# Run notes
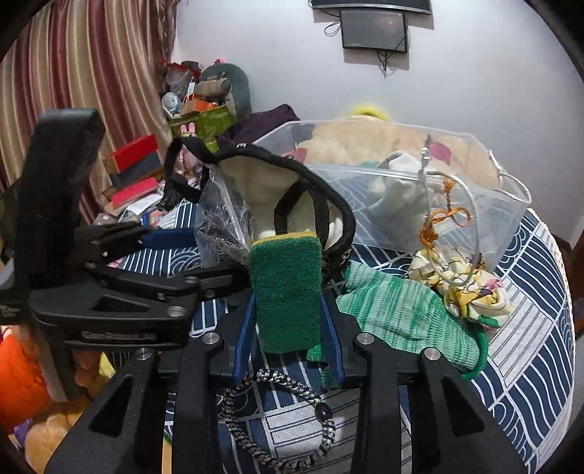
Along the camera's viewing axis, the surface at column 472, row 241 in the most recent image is 12.8 cm out.
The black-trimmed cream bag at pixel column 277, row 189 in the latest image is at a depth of 15.7 cm.
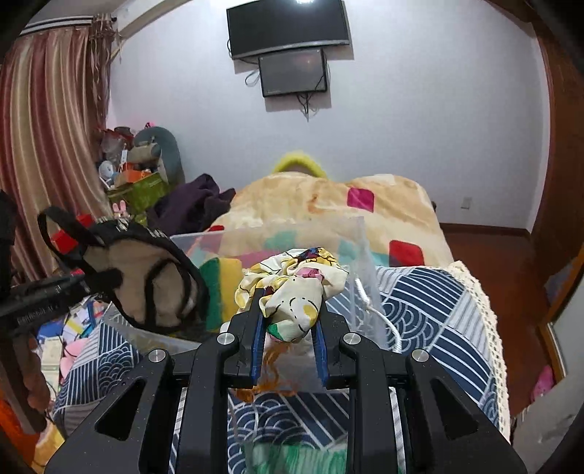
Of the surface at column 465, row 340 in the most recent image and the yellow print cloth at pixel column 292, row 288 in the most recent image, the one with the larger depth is the surface at column 465, row 340 in the most recent image.
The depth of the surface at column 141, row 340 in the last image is 15.8 cm.
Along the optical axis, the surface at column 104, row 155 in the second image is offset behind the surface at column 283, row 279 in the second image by 127.4 cm.
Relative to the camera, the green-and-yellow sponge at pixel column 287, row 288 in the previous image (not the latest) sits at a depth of 10.5 cm.
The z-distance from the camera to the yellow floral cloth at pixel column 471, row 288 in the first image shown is 9.7 cm.
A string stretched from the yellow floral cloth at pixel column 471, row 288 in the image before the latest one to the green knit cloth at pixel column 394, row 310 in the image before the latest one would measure 5.2 cm.
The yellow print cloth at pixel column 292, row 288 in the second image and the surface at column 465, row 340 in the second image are 17.5 cm apart.
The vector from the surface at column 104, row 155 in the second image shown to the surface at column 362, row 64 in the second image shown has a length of 210.1 cm.
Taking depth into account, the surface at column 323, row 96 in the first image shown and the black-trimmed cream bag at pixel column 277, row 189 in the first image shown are 151.1 cm apart.
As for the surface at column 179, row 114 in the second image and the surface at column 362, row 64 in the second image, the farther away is the surface at column 179, row 114 in the second image.
